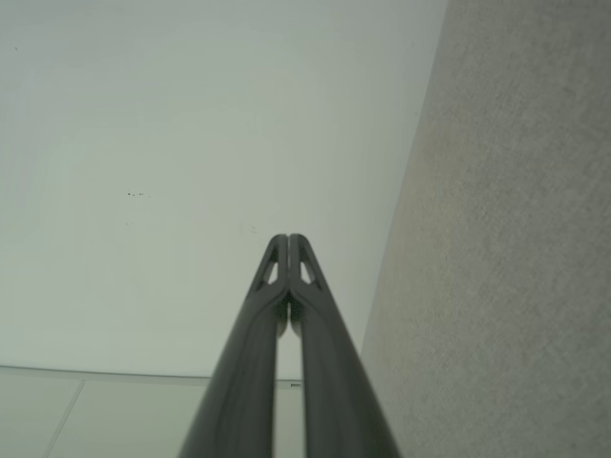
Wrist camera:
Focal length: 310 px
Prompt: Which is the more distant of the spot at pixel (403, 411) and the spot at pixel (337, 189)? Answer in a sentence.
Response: The spot at pixel (337, 189), it's more distant.

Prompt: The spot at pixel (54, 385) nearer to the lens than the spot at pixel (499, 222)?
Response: No

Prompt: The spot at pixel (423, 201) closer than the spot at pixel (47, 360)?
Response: Yes

